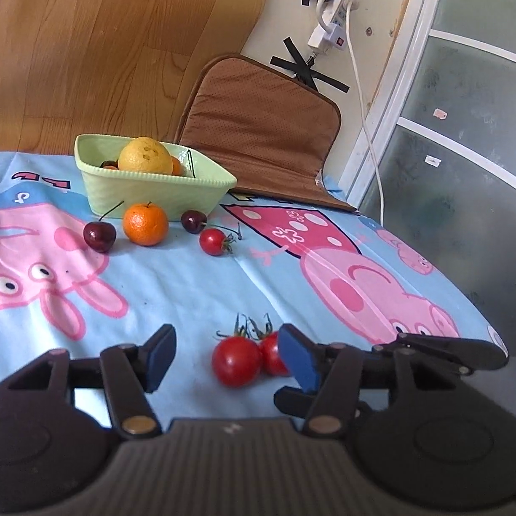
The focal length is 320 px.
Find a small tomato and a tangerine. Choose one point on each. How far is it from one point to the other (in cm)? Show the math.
Small tomato: at (213, 241), depth ≈ 28.5 cm
Tangerine: at (145, 224), depth ≈ 25.8 cm
Gap in the image plane ≈ 5.8 cm
Depth gap = 28.5 - 25.8 = 2.7 cm
Distance = √(gap in the image plane² + depth gap²) = √(5.8² + 2.7²) = 6.4 cm
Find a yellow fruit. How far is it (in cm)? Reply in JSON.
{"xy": [145, 155], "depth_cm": 32.8}
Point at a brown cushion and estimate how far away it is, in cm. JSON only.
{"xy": [262, 128], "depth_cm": 59.8}
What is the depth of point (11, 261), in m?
0.19
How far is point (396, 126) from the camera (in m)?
0.67
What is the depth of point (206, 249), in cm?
29.0
